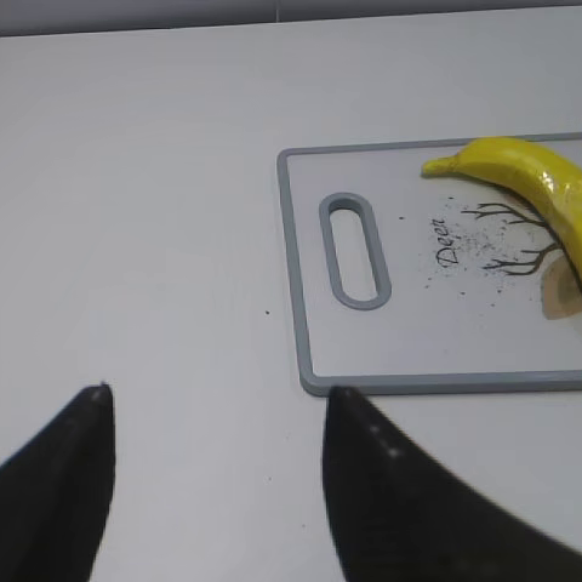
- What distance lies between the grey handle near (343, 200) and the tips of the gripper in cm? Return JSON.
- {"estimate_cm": 37.6}
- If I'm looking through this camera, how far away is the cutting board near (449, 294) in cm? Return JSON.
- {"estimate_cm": 40.7}
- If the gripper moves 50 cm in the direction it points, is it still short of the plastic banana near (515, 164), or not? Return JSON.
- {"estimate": false}
